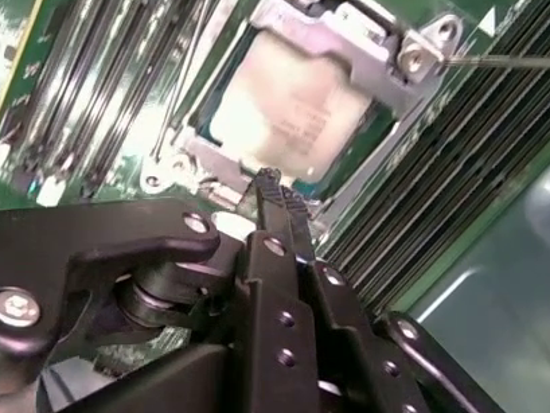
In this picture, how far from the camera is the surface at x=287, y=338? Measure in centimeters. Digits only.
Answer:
8.6
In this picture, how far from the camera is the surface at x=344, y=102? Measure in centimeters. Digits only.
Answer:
17.7
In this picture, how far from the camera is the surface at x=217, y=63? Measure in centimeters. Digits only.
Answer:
17.4
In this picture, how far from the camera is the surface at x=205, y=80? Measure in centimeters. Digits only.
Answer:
17.6
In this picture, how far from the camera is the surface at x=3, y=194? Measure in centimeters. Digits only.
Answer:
19.2
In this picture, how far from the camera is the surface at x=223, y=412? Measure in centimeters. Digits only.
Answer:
7.2
